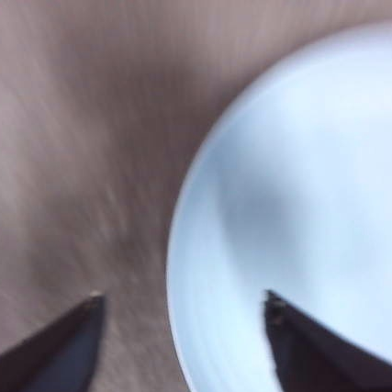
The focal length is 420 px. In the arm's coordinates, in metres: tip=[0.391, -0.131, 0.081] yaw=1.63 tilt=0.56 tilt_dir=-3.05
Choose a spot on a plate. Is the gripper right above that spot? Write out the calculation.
Plate: at (344, 230)
Spot straight below the gripper: (187, 305)
Gap right in the image ≈ 0.075 m
Gap up in the image ≈ 0.036 m
Image right, in the arm's axes = (cos(yaw), sin(yaw)) = (cos(1.63), sin(1.63)) = (-0.059, 0.998)
Image up, in the arm's axes = (-sin(yaw), cos(yaw)) = (-0.998, -0.059)
Move = gap right × image right + gap up × image up = 0.075 × (-0.059, 0.998) + 0.036 × (-0.998, -0.059) = (-0.040, 0.073) m
New position = tip + move = (0.391, -0.131) + (-0.040, 0.073) = (0.351, -0.058) m
Length of the move = √((-0.040)² + 0.073²) = 0.083 m
Lined up (within 0.02 m)? 0.083 ≥ 0.02, so no
